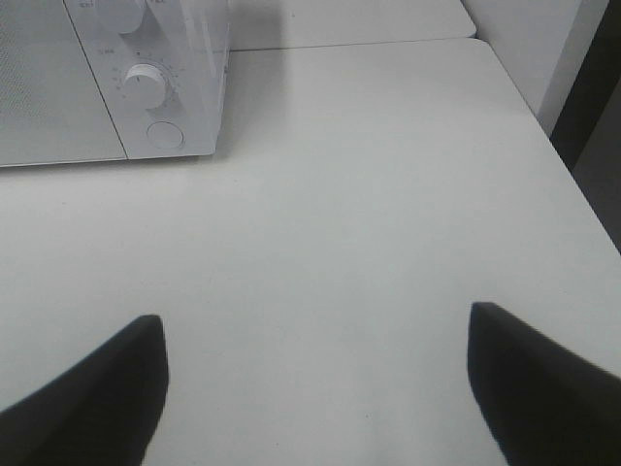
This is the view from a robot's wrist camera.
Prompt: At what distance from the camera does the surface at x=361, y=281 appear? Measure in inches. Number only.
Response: 16.8

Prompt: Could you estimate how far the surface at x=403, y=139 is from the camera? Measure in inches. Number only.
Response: 21.8

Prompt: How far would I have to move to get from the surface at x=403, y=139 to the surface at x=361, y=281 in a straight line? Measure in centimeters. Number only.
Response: 20.3

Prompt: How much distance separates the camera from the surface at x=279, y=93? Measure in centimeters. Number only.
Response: 62.0

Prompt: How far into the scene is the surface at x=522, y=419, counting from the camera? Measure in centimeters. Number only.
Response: 9.7

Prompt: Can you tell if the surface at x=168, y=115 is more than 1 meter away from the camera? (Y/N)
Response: N

